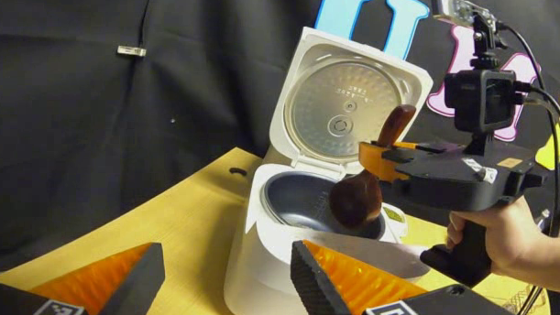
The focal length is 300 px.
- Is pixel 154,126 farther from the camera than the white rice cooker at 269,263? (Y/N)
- Y
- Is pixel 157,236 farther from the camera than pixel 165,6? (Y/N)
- N
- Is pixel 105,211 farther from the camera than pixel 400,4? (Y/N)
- Y
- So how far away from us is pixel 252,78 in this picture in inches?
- About 33.0 inches
